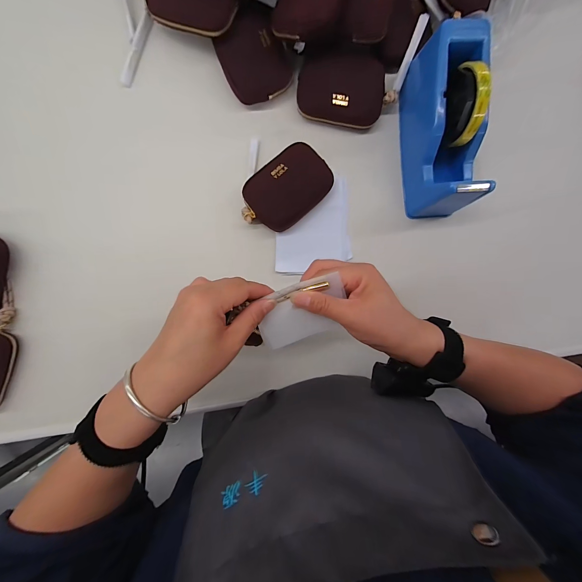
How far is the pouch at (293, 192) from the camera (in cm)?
37.7
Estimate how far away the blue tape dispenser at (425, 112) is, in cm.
34.8
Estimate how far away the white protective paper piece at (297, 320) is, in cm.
27.6
